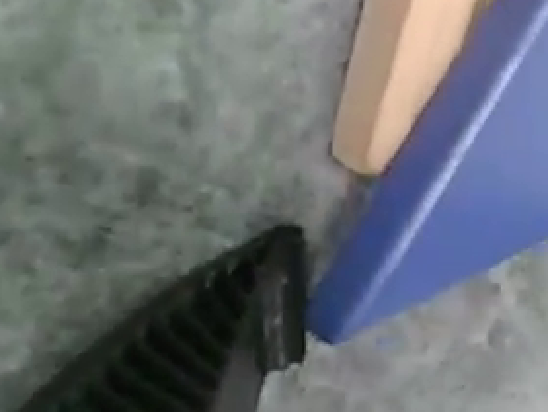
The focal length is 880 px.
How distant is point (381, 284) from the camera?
11.1 centimetres

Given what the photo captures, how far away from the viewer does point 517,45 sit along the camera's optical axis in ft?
0.35

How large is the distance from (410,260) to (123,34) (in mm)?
45

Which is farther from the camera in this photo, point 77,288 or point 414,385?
point 414,385

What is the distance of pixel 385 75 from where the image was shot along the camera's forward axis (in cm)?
10.6

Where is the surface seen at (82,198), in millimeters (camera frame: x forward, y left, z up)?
(101, 21, 1)

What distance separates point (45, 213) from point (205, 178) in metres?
0.02

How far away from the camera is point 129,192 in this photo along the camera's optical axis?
4.08 inches

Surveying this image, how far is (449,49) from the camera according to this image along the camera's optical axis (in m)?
0.11

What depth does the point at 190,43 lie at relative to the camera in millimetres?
99

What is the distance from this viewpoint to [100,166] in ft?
0.33

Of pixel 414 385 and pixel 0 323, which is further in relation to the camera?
pixel 414 385

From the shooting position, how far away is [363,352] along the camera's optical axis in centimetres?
13.7

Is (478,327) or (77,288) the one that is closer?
(77,288)

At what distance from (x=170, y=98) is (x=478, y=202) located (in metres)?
0.04

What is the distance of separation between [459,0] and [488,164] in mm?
21

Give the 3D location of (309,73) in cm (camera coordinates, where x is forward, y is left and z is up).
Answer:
(11.0, -0.4, 1.7)

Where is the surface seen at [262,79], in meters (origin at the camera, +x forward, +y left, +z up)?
(0.106, 0.001, 0.015)

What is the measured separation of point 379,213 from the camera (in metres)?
0.11
